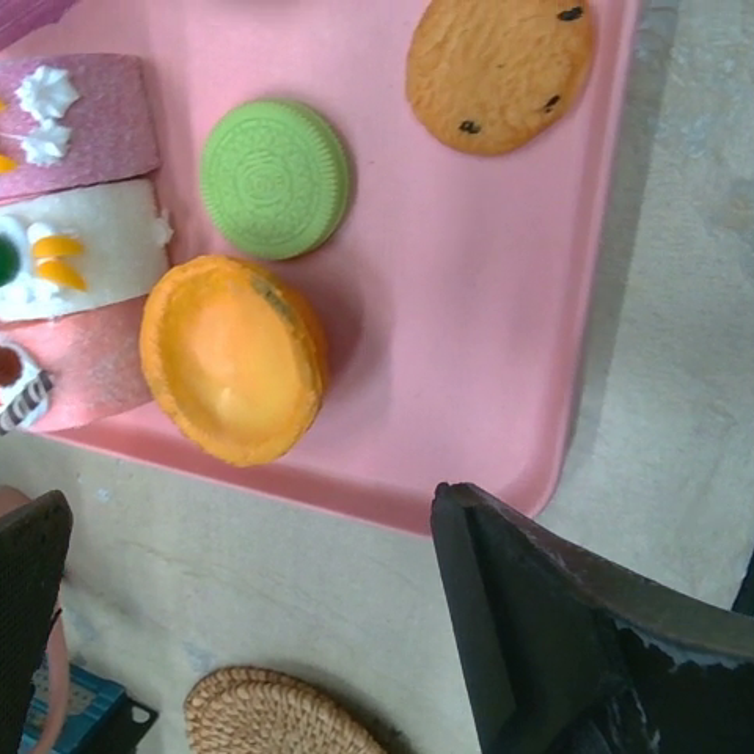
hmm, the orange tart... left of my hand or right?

Left.

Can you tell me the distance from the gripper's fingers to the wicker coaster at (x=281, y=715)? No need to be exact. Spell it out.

Sixteen centimetres.

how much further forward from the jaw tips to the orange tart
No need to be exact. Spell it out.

Six centimetres.

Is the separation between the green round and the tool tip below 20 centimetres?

Yes.

